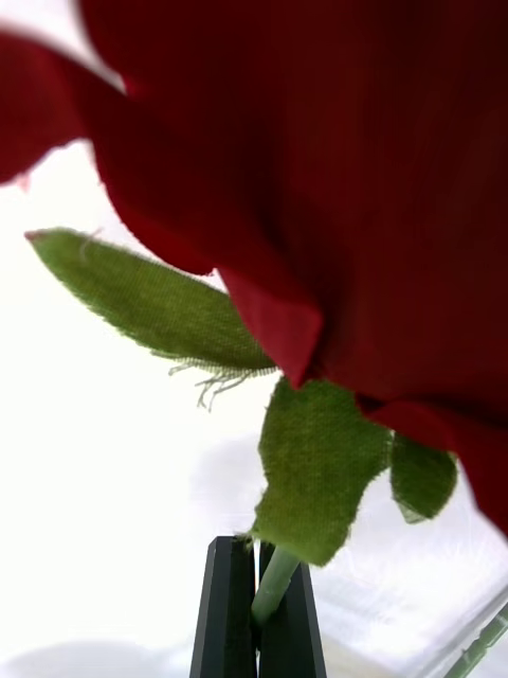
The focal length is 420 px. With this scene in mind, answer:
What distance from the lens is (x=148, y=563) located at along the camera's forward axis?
17.1cm

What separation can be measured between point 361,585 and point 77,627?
12.9 centimetres

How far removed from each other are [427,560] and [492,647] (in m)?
0.07

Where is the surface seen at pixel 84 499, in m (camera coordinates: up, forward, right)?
(-0.061, 0.159, -0.063)

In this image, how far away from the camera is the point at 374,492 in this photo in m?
0.16

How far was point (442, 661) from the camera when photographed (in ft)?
0.66

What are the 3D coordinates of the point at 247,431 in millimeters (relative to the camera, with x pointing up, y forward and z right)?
(-32, 147, 0)

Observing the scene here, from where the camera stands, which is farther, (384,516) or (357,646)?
(357,646)

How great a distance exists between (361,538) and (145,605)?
99 millimetres

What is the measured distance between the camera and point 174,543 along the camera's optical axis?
16.7 cm

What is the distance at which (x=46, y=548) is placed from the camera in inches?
6.62

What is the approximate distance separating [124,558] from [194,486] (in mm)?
50

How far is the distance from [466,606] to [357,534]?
0.230 feet

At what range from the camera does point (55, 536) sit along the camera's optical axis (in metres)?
0.17

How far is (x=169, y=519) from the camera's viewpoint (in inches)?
6.36

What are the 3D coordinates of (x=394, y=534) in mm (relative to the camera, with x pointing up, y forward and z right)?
(-78, 166, 58)

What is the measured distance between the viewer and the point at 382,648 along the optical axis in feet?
0.64

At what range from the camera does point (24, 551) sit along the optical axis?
169mm

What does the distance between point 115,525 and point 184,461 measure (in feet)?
0.14
